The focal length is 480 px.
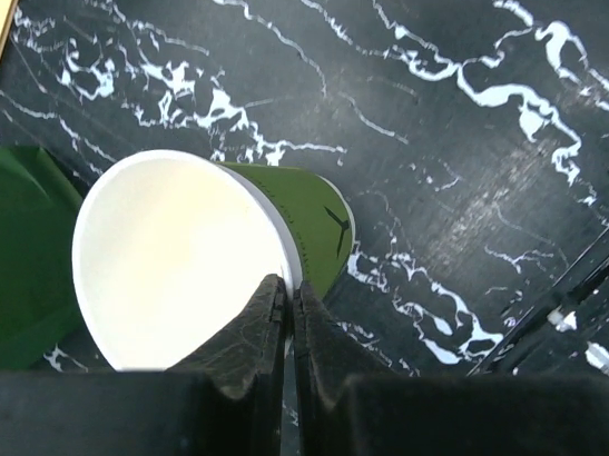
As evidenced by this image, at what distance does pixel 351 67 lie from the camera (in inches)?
11.99

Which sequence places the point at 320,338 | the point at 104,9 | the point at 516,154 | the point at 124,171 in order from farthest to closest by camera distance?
the point at 104,9 → the point at 516,154 → the point at 124,171 → the point at 320,338

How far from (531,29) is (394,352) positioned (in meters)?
0.22

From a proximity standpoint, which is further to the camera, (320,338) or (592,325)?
(592,325)

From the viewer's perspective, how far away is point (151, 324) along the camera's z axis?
181mm

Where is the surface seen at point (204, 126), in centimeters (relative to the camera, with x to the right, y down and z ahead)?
(-6.7, -6.8, 32.1)

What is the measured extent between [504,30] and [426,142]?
3.15 inches

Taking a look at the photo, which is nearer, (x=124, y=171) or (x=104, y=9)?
(x=124, y=171)

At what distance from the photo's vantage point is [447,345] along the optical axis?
1.053ft

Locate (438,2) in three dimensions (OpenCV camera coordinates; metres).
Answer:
(0.081, -0.137, 0.293)

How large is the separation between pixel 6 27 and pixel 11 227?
0.17 m

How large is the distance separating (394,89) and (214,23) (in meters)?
0.12

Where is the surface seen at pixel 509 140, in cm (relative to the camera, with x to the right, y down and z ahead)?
(12.7, -5.4, 29.9)

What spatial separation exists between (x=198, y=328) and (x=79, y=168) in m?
0.20

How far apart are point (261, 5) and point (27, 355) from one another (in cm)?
24.8

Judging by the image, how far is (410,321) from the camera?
322 millimetres

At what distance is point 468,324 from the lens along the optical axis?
31.7 cm

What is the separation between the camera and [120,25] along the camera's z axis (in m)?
0.32

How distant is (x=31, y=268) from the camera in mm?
244

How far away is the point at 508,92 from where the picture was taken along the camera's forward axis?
295 millimetres

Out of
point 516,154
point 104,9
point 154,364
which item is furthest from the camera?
point 104,9

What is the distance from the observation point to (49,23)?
0.33 meters

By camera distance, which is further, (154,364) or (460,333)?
(460,333)
